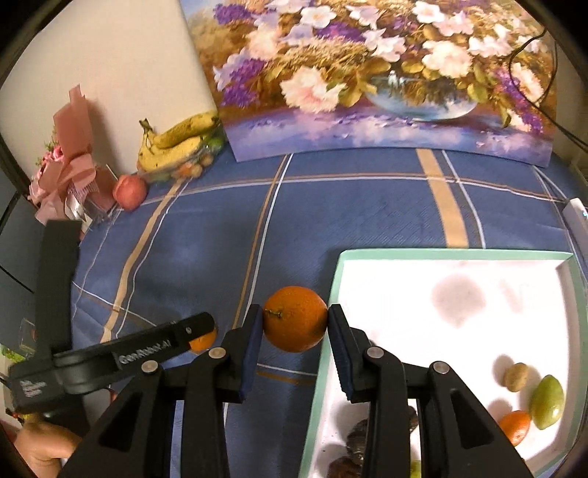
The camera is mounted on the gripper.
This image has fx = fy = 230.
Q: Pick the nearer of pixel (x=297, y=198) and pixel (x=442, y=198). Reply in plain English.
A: Of pixel (x=442, y=198) and pixel (x=297, y=198), the one nearer the lens is pixel (x=442, y=198).
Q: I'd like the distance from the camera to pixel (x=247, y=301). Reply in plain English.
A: Relative to the camera, pixel (x=247, y=301) sits at a depth of 21.4 cm.
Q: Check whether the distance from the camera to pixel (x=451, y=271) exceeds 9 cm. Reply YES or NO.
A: YES
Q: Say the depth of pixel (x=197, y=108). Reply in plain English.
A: In camera coordinates, pixel (x=197, y=108) has a depth of 35.6 cm.
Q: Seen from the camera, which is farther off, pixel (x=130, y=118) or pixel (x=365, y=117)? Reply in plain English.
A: For pixel (x=130, y=118) versus pixel (x=365, y=117), the deeper object is pixel (x=130, y=118).
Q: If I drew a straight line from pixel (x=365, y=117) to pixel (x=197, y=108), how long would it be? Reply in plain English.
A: Taking depth into account, pixel (x=365, y=117) and pixel (x=197, y=108) are 32.4 cm apart.
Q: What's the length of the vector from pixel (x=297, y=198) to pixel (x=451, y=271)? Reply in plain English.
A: The straight-line distance between pixel (x=297, y=198) and pixel (x=451, y=271) is 18.9 cm.
